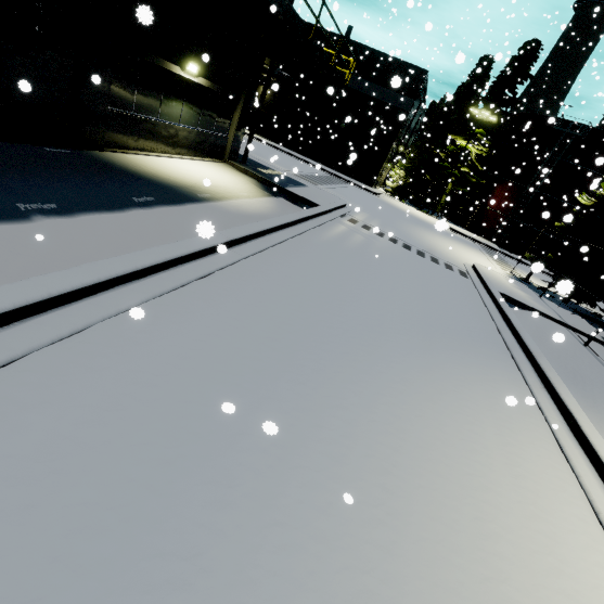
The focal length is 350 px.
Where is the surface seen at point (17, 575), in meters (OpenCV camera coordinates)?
(-1.64, 1.58, 1.88)

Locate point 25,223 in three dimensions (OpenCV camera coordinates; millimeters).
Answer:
(-4326, -1208, 5384)

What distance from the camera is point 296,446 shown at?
3519 millimetres

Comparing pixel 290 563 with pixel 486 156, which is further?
pixel 486 156

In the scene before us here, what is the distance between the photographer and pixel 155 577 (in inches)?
83.3

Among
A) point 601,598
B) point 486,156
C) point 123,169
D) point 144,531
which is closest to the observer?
point 144,531

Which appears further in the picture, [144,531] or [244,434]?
[244,434]

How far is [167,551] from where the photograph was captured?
2.27m

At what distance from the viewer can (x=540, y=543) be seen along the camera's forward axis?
3670 millimetres

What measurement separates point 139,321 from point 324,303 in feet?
12.3

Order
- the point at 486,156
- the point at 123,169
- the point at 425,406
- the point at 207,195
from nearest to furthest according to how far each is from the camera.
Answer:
the point at 425,406, the point at 123,169, the point at 207,195, the point at 486,156

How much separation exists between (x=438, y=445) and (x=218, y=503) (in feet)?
9.90

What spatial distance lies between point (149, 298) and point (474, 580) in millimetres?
4695

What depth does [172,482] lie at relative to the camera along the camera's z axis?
2684 mm

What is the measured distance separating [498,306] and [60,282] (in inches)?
504

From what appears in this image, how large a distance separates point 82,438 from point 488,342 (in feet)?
29.8

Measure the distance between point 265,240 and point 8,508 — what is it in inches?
288

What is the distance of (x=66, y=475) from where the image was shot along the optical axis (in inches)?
95.5

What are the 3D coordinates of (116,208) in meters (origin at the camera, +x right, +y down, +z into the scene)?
(-3.83, -1.91, 7.18)

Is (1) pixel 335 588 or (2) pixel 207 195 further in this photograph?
(2) pixel 207 195

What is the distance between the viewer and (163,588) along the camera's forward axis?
2.08 m

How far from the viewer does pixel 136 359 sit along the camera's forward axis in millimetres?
3689

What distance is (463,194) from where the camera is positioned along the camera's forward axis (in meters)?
38.8
